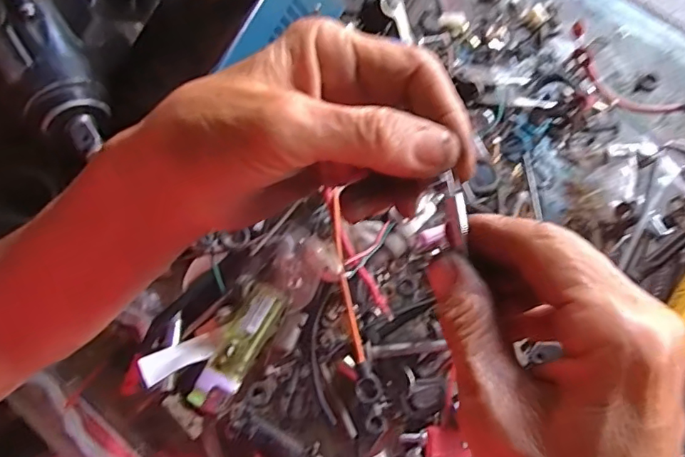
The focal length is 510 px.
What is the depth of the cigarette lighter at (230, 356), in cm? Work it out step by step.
Edge pixels: (276, 288), (199, 410)
True span ~ 9.1 cm
Span in pixels = sqrt((276 - 199)**2 + (410 - 288)**2) = 144 px
Distance = focal length * true span / span in pixels = 510 * 9.1 / 144 = 32.2 cm
